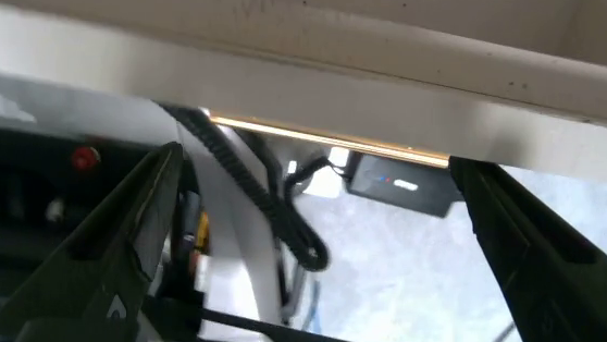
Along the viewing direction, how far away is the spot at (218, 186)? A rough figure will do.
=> 0.44 meters
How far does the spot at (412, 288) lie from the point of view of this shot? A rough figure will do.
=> 0.83 meters
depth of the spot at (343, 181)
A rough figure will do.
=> 0.70 meters
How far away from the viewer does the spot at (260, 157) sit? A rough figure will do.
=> 0.45 meters
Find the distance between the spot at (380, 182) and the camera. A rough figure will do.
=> 0.67 meters
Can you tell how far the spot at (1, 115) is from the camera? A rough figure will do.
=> 0.40 meters
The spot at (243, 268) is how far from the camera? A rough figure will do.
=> 0.50 meters
